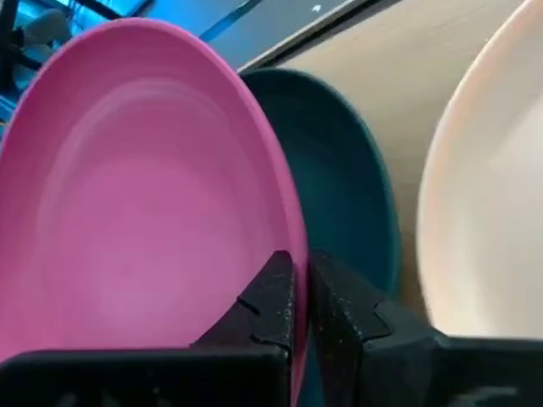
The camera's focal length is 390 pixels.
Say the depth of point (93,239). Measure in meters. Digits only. 0.176
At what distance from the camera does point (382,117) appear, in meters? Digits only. 0.201
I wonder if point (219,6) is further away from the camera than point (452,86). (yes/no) Yes.
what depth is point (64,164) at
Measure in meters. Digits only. 0.188
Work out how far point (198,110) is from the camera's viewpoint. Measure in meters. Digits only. 0.145
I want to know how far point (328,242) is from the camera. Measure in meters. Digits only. 0.187
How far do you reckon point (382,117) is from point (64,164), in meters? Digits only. 0.160
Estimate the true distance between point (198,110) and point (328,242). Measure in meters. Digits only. 0.087
